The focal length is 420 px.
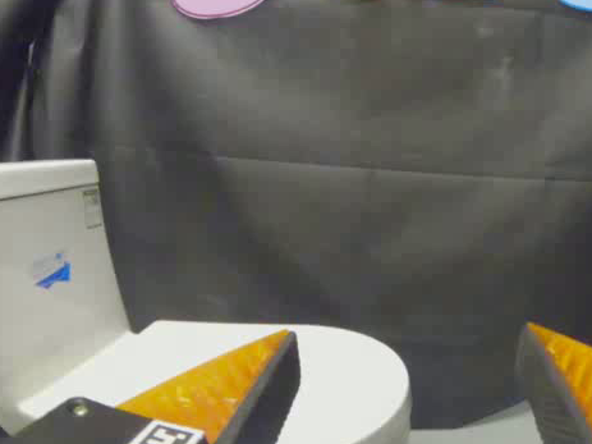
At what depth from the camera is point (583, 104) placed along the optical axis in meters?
0.624

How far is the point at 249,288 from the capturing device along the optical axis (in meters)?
0.901

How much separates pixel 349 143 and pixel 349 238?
21.1cm

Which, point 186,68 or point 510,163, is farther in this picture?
point 186,68

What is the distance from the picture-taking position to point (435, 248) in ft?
2.530

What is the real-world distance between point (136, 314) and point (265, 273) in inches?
15.99

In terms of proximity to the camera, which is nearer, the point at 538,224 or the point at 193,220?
the point at 538,224

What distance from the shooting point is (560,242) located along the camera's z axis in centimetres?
70.1

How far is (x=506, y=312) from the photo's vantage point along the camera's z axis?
765mm

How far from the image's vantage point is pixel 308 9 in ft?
2.438

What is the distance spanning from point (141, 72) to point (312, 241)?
0.579 metres

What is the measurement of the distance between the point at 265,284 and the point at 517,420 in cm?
69.0

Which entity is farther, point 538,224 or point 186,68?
point 186,68

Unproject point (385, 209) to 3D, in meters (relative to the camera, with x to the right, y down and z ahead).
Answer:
(0.170, -0.027, 0.788)

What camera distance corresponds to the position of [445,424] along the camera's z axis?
86.3cm

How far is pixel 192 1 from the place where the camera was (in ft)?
2.650

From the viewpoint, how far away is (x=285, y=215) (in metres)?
0.841

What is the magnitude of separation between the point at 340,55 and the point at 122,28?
54.8 cm

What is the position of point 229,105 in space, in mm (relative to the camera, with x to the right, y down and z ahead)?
(-145, -264, 823)

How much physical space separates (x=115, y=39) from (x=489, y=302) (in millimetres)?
1073

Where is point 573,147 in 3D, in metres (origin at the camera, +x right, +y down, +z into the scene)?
(0.513, -0.154, 0.648)
